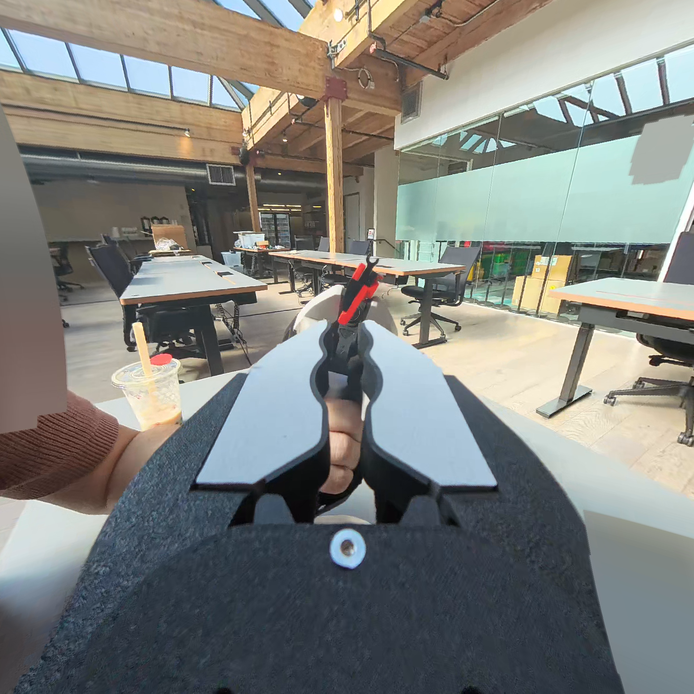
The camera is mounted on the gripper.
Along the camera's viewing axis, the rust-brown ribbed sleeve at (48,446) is 0.9 feet out.
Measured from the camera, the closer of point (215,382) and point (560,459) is point (560,459).
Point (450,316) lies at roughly 12.7 feet from the camera.
